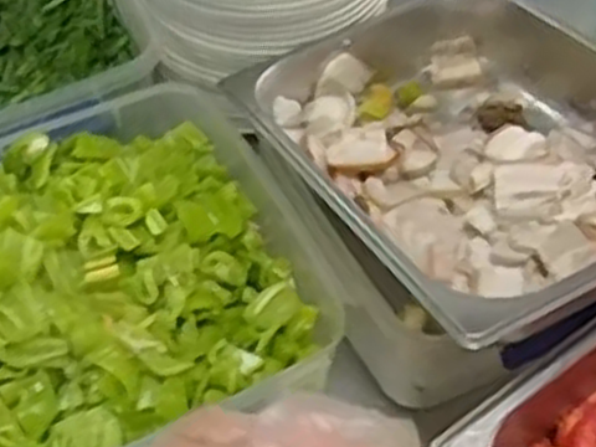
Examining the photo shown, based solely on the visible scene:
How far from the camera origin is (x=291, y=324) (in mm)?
716

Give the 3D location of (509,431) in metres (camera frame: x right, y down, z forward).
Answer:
(0.144, 0.141, 0.690)

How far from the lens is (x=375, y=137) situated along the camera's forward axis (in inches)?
30.87

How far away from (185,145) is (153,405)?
0.807ft

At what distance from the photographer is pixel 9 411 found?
0.628m

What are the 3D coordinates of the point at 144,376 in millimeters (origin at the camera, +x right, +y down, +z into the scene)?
(-103, 103, 657)

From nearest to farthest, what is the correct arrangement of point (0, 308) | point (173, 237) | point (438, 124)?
point (0, 308) < point (173, 237) < point (438, 124)

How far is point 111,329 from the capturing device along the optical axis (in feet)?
2.160

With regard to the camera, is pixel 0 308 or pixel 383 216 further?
pixel 383 216

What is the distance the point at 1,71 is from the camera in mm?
854

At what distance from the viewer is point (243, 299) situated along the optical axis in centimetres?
71.2

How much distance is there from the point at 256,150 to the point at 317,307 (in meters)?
0.132

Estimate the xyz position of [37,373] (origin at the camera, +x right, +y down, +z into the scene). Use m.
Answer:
(-0.172, 0.099, 0.642)

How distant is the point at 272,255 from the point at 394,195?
10.6 cm

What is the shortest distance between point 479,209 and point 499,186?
0.021m

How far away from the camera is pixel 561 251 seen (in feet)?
2.136

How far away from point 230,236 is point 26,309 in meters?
0.165

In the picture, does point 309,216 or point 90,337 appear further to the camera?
point 309,216

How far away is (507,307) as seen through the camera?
59.7 centimetres

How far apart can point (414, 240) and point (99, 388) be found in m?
0.241

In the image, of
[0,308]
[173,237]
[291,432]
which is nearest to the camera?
[291,432]

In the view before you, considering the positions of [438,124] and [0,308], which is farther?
[438,124]

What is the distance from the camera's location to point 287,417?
0.430 meters
